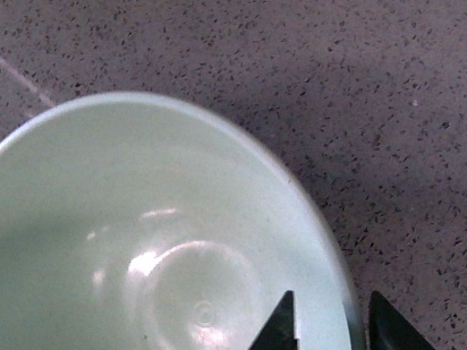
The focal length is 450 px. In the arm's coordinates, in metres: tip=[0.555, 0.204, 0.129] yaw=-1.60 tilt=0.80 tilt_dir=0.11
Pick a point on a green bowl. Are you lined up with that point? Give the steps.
Green bowl: at (113, 287)
Spot straight below the gripper: (330, 312)
Error right in the picture ~ -0.078 m
Error up in the picture ~ 0.007 m
Picture right, in the arm's axes = (cos(yaw), sin(yaw)) = (cos(-1.60), sin(-1.60)) = (-0.029, -1.000)
Picture up, in the arm's axes = (-sin(yaw), cos(yaw)) = (1.000, -0.029)
Move = error right * picture right + error up * picture up = -0.078 * (-0.029, -1.000) + 0.007 * (1.000, -0.029) = (0.009, 0.078) m
New position = tip + move = (0.555, 0.204) + (0.009, 0.078) = (0.564, 0.282) m
Length of the move = sqrt(0.009**2 + 0.078**2) = 0.079 m
Lined up (within 0.02 m)? 0.079 >= 0.02, so no
